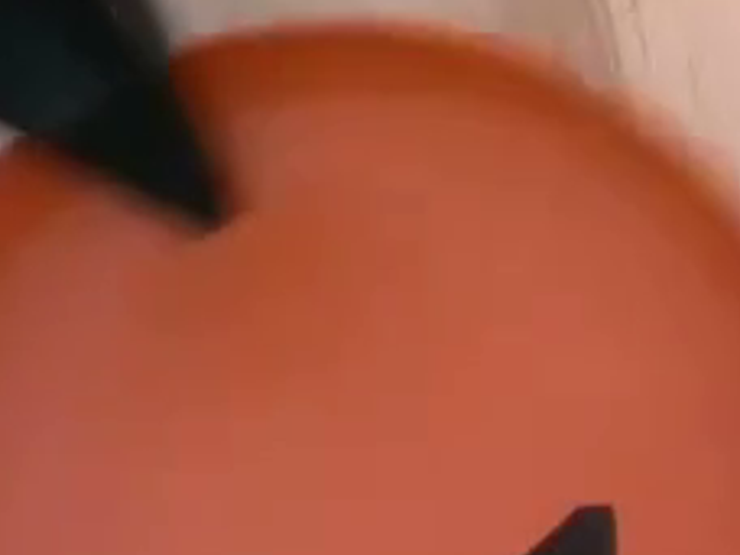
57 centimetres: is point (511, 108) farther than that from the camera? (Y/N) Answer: N
